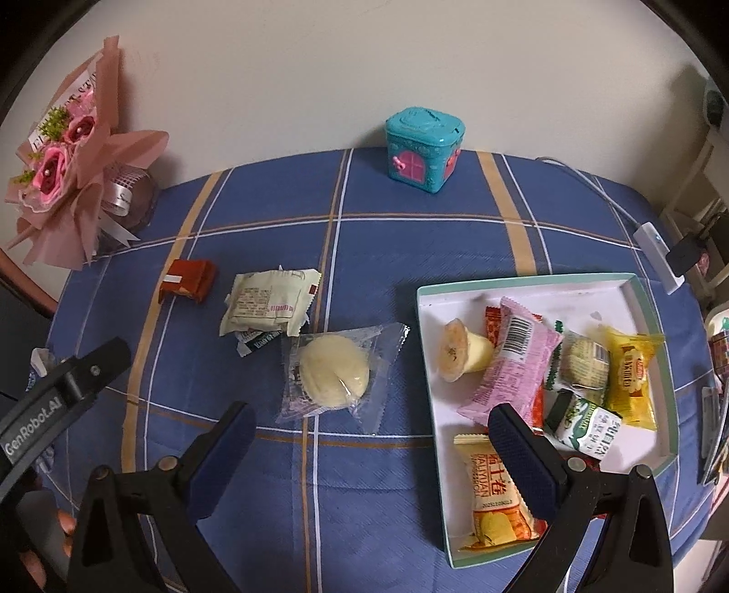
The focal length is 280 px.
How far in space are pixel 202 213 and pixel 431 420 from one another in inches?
15.75

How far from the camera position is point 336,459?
20.7 centimetres

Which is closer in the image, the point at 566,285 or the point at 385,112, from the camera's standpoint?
the point at 566,285

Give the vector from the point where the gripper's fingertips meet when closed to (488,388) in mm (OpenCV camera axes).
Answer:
(82, 11, 52)

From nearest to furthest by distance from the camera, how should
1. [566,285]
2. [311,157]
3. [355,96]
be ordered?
[566,285] → [355,96] → [311,157]

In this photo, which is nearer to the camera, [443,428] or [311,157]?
[443,428]

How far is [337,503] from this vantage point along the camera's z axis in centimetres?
19.1

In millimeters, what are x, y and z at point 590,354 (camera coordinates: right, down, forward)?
(205, 31, 199)

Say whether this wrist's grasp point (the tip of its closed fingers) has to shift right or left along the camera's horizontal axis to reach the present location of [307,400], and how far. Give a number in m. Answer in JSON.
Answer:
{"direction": "left", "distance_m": 0.048}

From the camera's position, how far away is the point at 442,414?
21.3cm

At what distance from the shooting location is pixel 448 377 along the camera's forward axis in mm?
211

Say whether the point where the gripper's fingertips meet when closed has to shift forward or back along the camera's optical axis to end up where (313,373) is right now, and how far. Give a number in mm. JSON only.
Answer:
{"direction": "forward", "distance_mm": 73}

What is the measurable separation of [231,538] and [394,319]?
26.1cm

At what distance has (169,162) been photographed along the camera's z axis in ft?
1.137

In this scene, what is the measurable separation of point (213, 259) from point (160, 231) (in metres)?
0.163

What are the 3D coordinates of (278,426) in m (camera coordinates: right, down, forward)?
(-0.078, 0.091, 0.219)

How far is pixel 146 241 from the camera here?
333mm

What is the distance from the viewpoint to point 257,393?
232 mm

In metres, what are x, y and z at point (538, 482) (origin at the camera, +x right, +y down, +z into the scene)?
(0.051, 0.049, 0.063)

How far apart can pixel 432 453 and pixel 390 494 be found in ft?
0.156

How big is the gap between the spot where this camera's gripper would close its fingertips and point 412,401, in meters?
0.103

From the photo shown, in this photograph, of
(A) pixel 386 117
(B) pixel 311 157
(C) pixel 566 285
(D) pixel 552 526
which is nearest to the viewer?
(D) pixel 552 526

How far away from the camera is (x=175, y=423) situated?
0.726 ft

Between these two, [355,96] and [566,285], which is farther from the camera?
[355,96]

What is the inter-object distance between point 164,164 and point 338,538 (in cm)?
60.0

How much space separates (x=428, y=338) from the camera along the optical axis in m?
0.238

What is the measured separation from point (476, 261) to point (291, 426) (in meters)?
0.237
